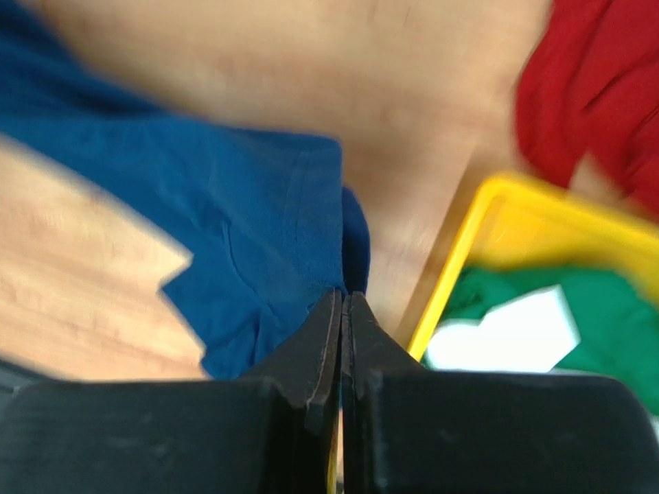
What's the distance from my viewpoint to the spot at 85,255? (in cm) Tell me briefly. 45.5 cm or so.
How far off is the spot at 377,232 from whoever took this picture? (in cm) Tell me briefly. About 41.3 cm.
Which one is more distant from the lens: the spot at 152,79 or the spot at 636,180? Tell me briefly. I think the spot at 152,79.
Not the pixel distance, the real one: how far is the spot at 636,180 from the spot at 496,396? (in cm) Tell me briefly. 40.4 cm or so.
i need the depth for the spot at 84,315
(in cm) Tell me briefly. Approximately 47.0 cm.
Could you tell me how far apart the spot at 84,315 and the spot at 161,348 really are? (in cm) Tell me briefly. Around 8.9 cm, point to point.
